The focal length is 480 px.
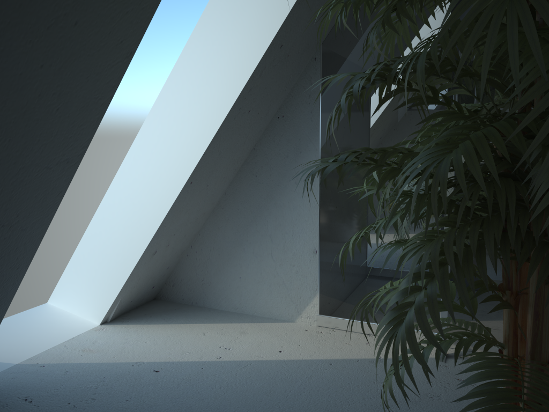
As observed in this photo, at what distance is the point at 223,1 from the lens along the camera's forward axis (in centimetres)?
190

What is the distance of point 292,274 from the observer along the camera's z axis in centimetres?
241

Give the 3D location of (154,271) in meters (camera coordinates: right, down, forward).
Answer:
(-0.63, 0.35, 2.50)

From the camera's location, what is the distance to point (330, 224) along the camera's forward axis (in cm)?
229

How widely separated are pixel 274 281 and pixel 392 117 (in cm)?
100

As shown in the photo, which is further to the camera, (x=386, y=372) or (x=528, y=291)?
(x=528, y=291)

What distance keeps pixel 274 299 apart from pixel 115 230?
87cm

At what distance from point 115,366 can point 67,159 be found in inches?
39.1

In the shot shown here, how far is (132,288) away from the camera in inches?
95.7

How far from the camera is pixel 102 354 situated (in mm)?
2075

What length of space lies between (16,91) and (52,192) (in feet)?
1.36

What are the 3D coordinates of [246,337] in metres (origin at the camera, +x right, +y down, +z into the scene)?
(-0.13, 0.62, 2.25)

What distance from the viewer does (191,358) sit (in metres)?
2.04

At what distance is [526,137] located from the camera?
29.8 inches

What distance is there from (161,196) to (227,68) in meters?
0.65

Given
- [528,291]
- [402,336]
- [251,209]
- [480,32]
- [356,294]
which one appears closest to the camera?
[480,32]

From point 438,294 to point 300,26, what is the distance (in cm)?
132

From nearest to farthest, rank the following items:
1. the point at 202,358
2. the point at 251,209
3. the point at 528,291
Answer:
the point at 528,291, the point at 202,358, the point at 251,209

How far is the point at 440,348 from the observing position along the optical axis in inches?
28.2

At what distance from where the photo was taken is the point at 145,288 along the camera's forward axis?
8.42 feet

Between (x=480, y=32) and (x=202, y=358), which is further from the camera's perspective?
(x=202, y=358)

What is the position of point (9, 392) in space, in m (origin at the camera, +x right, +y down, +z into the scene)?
(-0.98, 0.69, 1.76)
